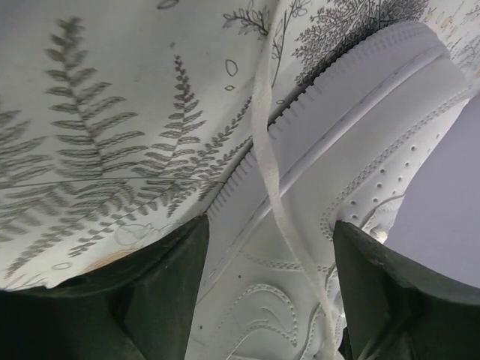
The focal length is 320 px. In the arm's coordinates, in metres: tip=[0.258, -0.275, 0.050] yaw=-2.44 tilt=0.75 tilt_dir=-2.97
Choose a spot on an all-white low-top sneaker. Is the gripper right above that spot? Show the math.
All-white low-top sneaker: pixel (355, 135)
Where the gripper would land: (272, 223)
Error right in the image ≈ 0.050 m
Error up in the image ≈ 0.022 m
Image right, in the arm's axes = (cos(yaw), sin(yaw)) = (cos(-2.44), sin(-2.44)) = (-0.764, -0.645)
Image up, in the arm's axes = (-sin(yaw), cos(yaw)) = (0.645, -0.764)
Move = error right × image right + error up × image up = 0.050 × (-0.764, -0.645) + 0.022 × (0.645, -0.764) = (-0.024, -0.049) m
Target = tip + move = (0.258, -0.275) + (-0.024, -0.049) = (0.234, -0.324) m
Distance to move = √((-0.024)² + (-0.049)²) = 0.055 m
Lined up (within 0.02 m)? 0.055 ≥ 0.02, so no
